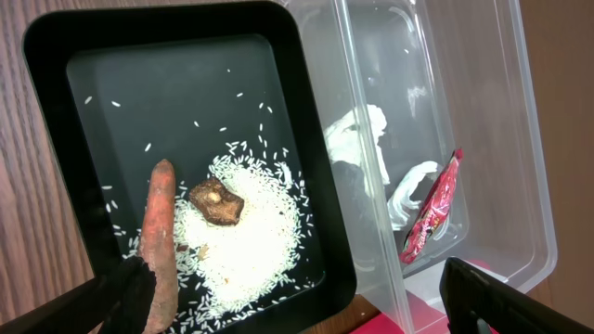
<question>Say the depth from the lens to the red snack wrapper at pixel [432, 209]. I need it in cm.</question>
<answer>About 30.4 cm.</answer>
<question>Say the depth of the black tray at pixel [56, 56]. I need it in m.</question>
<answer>About 0.211 m.</answer>
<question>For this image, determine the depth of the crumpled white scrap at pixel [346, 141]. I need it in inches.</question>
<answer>About 11.1 in.</answer>
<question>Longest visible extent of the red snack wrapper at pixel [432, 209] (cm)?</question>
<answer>About 12.7 cm.</answer>
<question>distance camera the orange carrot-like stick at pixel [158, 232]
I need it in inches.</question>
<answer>About 8.4 in.</answer>
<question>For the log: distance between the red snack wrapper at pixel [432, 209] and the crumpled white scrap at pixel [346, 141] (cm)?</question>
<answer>About 11.4 cm.</answer>
